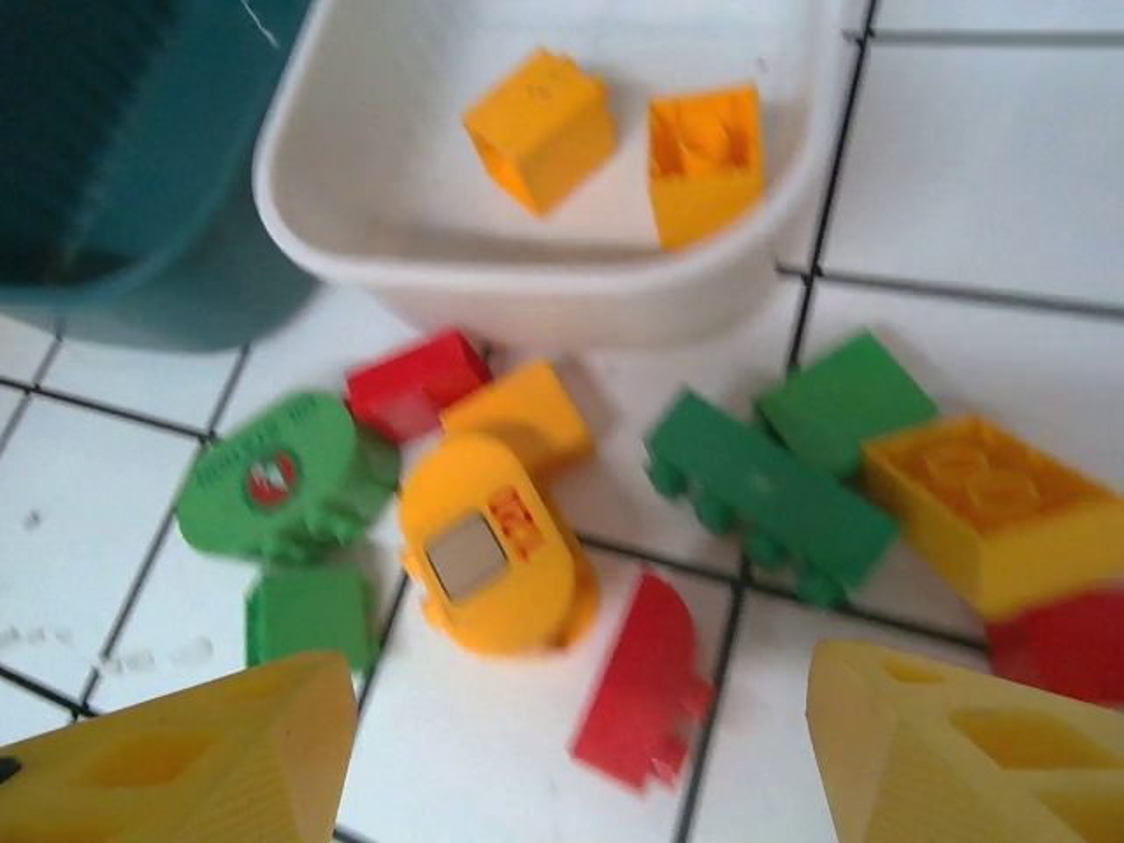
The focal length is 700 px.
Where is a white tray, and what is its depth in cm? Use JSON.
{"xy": [376, 194], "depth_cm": 25.3}
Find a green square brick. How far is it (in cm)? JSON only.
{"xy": [856, 396], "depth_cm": 18.8}
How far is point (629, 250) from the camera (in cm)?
23.9
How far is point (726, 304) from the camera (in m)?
0.20
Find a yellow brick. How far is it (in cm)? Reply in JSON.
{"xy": [1015, 527], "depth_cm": 13.9}
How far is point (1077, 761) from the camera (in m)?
0.07
